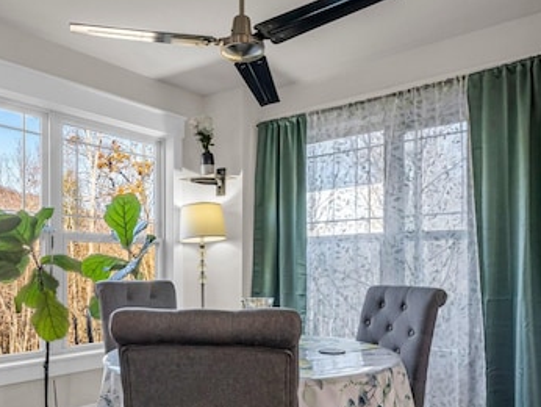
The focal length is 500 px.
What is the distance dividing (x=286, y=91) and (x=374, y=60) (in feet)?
2.52

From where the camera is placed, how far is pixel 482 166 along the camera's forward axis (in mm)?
3203

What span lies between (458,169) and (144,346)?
2.70 meters

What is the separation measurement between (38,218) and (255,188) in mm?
1868

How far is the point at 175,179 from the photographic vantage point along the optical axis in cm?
427

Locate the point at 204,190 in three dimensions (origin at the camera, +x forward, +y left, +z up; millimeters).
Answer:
(4348, 582, 99)

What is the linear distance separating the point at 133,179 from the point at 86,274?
1.14m

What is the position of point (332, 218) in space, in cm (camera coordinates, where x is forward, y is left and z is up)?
(383, -46, -13)

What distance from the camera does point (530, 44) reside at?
3210 mm

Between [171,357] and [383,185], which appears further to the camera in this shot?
[383,185]

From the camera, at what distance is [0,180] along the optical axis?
3.19 m

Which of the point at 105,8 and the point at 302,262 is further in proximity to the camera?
the point at 302,262

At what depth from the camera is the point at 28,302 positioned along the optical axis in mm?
2735

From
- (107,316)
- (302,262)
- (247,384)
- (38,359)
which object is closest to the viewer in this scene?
(247,384)

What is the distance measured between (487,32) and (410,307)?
1.97m

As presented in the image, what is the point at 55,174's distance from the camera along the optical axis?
3.47 m

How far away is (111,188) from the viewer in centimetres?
386

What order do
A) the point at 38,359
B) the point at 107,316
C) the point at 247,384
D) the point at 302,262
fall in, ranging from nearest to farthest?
the point at 247,384 → the point at 107,316 → the point at 38,359 → the point at 302,262

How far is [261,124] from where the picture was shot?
432 centimetres

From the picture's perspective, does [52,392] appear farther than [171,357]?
Yes

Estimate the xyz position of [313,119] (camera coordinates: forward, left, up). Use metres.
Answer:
(4.04, -0.33, 0.63)

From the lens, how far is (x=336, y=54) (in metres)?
3.69

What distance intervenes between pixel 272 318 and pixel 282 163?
3028mm
